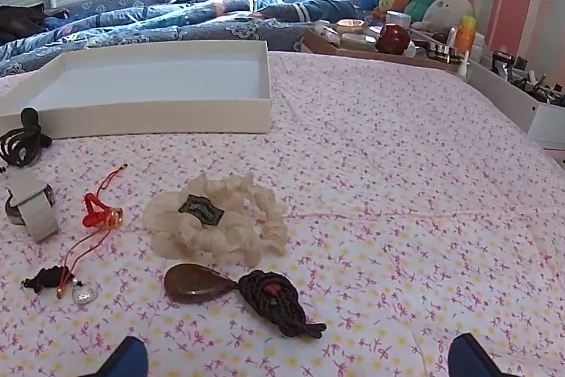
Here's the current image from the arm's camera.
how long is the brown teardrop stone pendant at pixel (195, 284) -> Looks like 40 millimeters.
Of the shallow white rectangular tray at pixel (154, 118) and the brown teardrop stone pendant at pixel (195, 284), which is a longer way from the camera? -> The shallow white rectangular tray sits farther back.
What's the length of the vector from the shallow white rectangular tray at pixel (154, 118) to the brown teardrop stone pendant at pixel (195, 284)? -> About 188 millimeters, straight-line.
